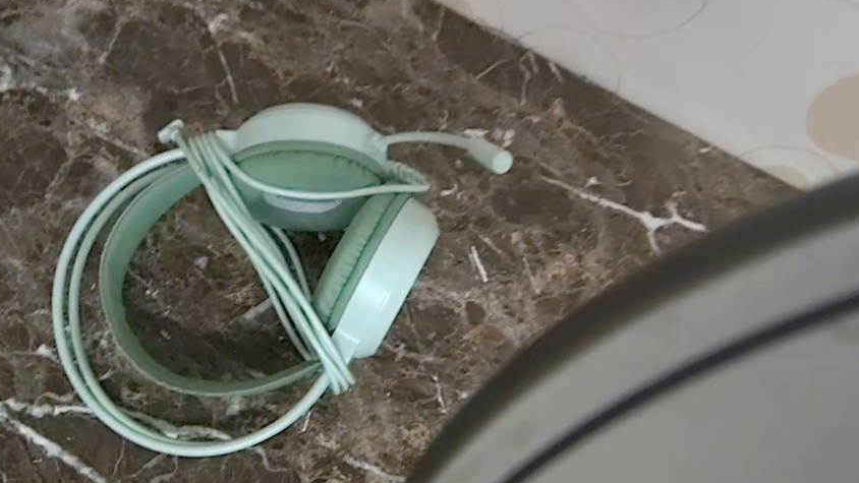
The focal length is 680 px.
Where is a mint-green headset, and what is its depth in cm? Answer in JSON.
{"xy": [304, 169], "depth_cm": 38.8}
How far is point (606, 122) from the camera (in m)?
0.575
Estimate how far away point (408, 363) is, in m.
0.468
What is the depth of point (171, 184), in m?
0.415
